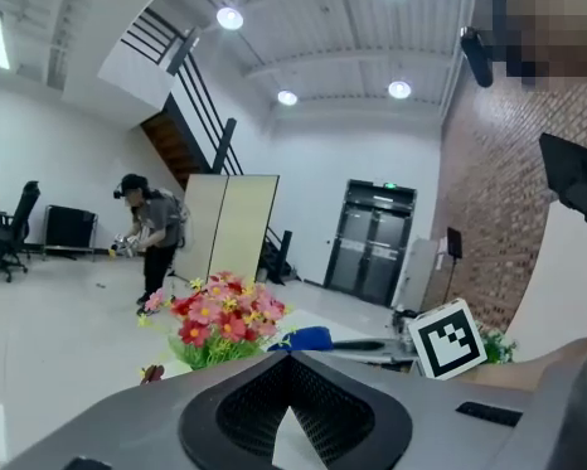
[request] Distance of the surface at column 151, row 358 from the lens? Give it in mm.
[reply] 992 mm
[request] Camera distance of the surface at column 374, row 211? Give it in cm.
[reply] 503.6 cm
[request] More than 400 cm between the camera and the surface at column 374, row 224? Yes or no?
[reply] yes
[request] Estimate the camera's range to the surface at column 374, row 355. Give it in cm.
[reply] 17.6 cm
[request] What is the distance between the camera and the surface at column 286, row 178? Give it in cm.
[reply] 598.0 cm
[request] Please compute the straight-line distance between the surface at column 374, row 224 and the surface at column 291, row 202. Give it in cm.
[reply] 250.5 cm
